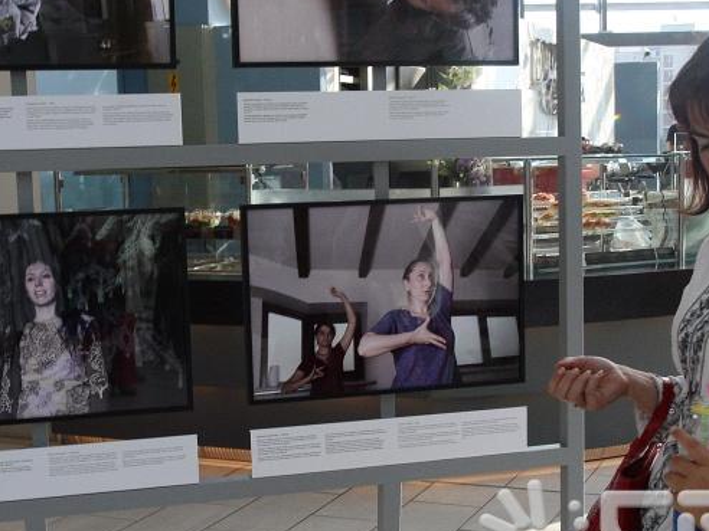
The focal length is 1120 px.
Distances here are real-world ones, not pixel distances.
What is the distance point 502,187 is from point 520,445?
3197 mm

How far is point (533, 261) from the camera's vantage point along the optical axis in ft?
17.2

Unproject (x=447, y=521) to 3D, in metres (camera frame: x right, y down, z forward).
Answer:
(0.39, 1.07, 4.61)

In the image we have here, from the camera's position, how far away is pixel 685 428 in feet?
5.05

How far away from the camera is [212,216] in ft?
17.8

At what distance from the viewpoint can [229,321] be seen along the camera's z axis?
547 cm

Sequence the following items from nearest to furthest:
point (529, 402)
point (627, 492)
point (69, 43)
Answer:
point (627, 492), point (69, 43), point (529, 402)

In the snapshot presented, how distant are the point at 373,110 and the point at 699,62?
693 millimetres

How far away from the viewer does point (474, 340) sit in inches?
85.6

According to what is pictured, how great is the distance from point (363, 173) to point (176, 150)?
181 inches

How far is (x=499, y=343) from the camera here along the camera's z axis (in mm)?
2187

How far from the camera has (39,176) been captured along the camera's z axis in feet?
20.4

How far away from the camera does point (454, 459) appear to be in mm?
2106

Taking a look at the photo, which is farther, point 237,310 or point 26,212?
point 237,310

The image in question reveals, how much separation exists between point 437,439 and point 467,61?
727 mm

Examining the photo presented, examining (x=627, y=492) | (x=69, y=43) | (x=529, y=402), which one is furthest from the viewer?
(x=529, y=402)

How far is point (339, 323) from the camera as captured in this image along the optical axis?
212cm

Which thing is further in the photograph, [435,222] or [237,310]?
[237,310]

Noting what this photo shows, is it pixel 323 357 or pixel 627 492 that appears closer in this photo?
pixel 627 492

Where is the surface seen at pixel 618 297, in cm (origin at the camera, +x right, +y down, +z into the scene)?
(131, 16, 545)

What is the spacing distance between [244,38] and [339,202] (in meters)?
0.34

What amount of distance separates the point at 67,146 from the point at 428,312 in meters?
0.72

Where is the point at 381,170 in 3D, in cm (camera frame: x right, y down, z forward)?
(5, -18, 216)
